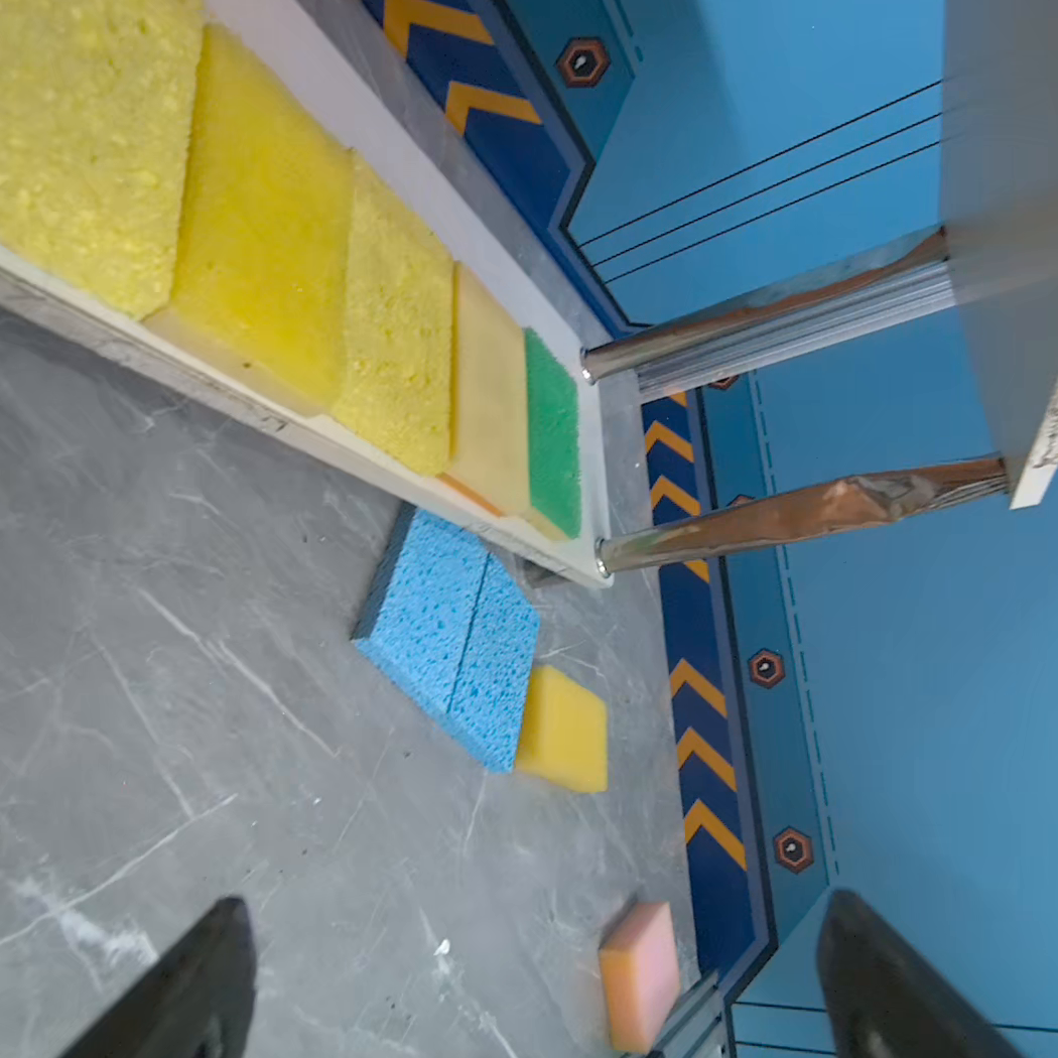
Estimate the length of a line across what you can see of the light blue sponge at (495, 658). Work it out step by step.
Actual size ≈ 12.5 cm
Edge pixels: (477, 758), (511, 576)
Apparent size = √((511 - 477)² + (758 - 576)²) = 185 px
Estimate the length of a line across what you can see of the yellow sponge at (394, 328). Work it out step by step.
Actual size ≈ 12.2 cm
Edge pixels: (391, 456), (398, 199)
Apparent size = √((398 - 391)² + (456 - 199)²) = 257 px
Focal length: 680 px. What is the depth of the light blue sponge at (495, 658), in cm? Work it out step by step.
Distance = focal length × actual size / apparent size = 680 × 12.5 / 185 = 45.9 cm
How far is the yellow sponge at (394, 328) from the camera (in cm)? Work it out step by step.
Distance = focal length × actual size / apparent size = 680 × 12.2 / 257 = 32.3 cm
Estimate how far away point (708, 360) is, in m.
0.96
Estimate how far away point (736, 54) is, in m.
0.59
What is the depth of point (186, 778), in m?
0.27
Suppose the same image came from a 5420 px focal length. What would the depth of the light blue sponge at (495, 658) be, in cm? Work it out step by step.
Distance = focal length × actual size / apparent size = 5420 × 12.5 / 185 = 366.2 cm
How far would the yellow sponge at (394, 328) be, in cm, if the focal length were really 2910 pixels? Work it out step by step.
Distance = focal length × actual size / apparent size = 2910 × 12.2 / 257 = 138.1 cm
